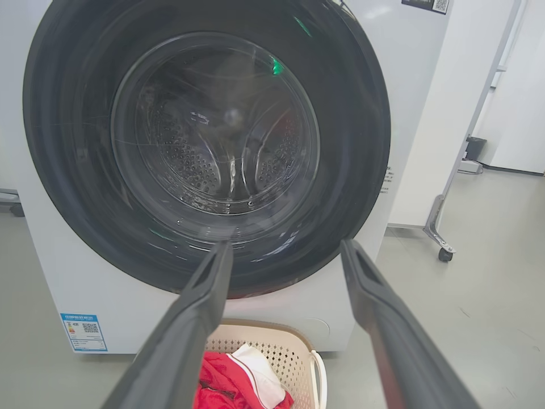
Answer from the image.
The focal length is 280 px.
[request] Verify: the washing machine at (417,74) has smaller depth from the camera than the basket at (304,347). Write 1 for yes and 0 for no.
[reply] 1
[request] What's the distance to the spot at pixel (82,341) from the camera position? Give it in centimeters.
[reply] 52.2 centimeters.
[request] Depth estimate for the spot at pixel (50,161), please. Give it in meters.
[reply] 0.365 meters.
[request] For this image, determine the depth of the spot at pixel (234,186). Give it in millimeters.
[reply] 487 millimeters.
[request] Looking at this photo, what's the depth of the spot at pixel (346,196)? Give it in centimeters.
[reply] 40.1 centimeters.
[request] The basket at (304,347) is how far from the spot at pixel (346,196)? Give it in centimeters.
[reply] 29.4 centimeters.
